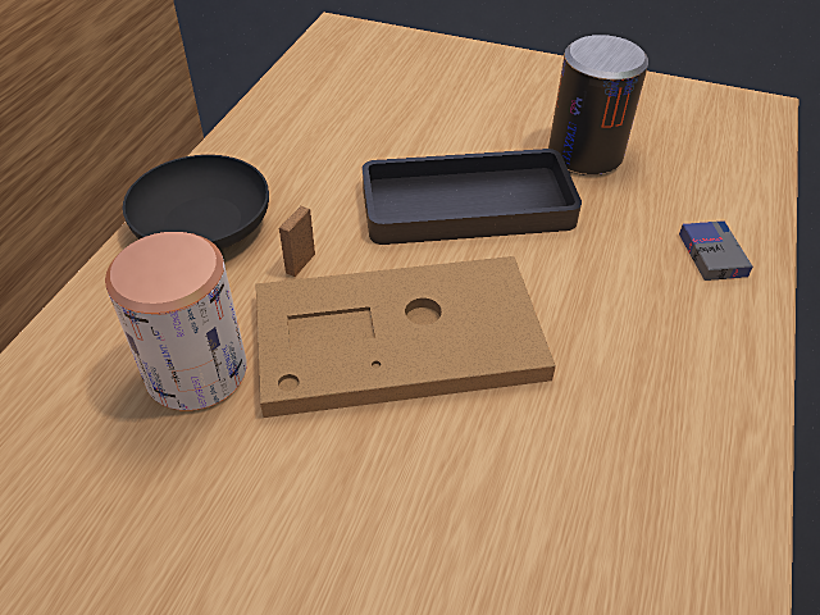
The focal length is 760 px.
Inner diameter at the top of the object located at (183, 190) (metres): 0.119
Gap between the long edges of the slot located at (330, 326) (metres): 0.032
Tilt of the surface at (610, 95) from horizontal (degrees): 90
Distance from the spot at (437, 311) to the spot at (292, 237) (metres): 0.130
